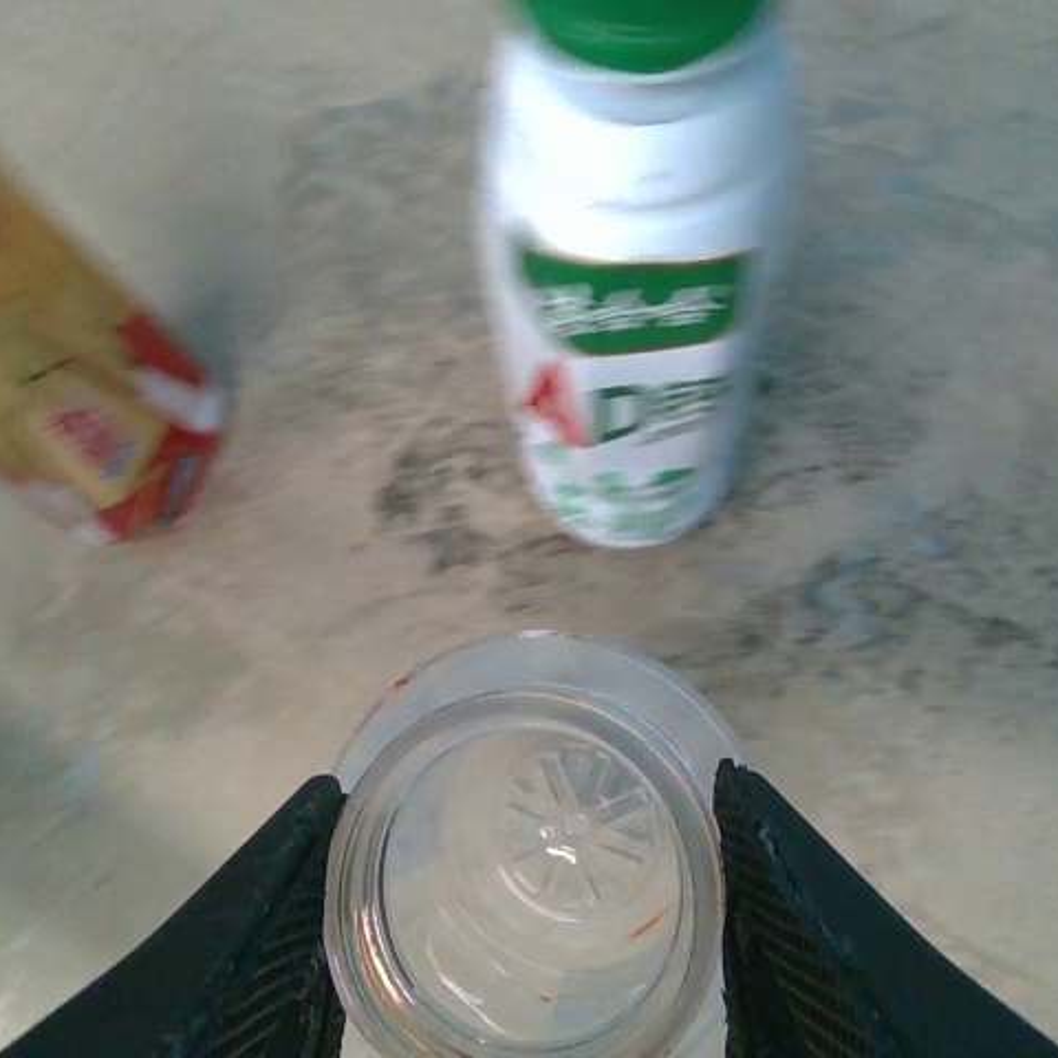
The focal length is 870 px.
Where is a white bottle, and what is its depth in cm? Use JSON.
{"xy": [642, 159], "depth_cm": 13.2}
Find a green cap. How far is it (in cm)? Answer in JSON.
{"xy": [613, 34], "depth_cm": 11.4}
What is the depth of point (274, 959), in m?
0.065
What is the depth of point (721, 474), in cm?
25.5
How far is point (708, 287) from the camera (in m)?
0.156
